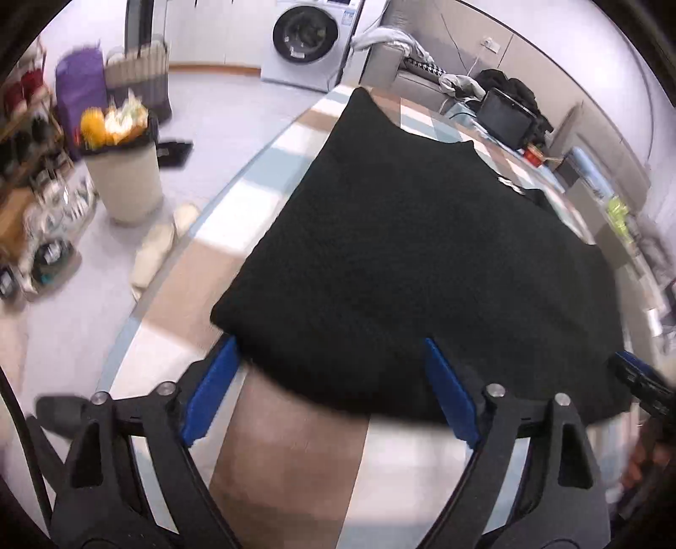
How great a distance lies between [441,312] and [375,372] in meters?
0.063

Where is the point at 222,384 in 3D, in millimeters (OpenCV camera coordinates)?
(-45, 49, 96)

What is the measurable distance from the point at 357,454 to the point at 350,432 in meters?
0.013

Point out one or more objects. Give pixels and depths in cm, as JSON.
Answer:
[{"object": "pale tiled floor", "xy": [220, 110], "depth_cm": 151.1}, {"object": "full waste bin", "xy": [125, 180], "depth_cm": 62.3}]

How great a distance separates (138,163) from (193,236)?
0.769 metres

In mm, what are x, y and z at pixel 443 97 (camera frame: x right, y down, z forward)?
(837, -1260, 1482)

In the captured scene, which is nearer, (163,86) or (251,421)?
(251,421)

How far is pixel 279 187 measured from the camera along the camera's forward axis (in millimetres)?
198

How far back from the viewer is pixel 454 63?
177.7cm

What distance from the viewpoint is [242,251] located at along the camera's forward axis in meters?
0.155

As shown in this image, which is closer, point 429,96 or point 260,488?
point 260,488

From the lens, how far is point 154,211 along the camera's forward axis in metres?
0.861

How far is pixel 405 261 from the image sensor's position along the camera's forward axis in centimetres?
16.7

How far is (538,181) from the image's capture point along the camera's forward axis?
0.486 m

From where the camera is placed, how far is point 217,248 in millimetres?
152

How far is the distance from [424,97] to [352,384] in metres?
2.049

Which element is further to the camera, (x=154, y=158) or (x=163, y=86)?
(x=163, y=86)

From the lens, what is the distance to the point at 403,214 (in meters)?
0.193
